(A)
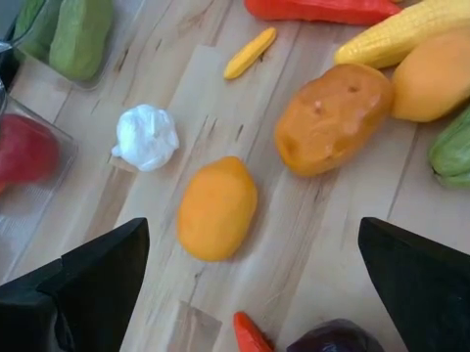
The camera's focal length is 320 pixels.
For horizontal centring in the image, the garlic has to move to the right.
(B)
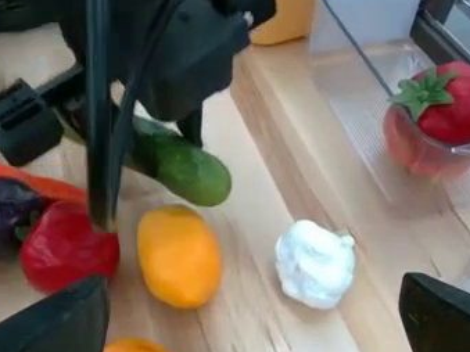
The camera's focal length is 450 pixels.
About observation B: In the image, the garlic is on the right.
